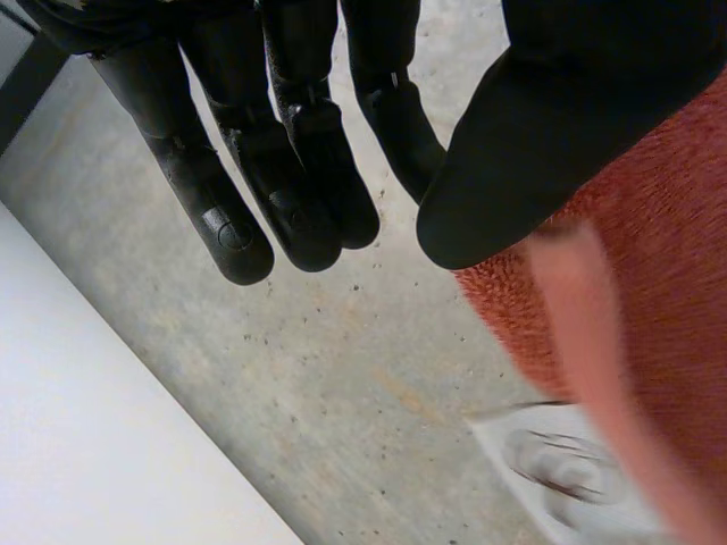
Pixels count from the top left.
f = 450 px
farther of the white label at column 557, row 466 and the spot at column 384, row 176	The spot at column 384, row 176.
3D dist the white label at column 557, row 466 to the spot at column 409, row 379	7.0 in.
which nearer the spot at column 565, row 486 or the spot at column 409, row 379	The spot at column 565, row 486.
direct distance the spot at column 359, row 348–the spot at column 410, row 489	6.9 in.
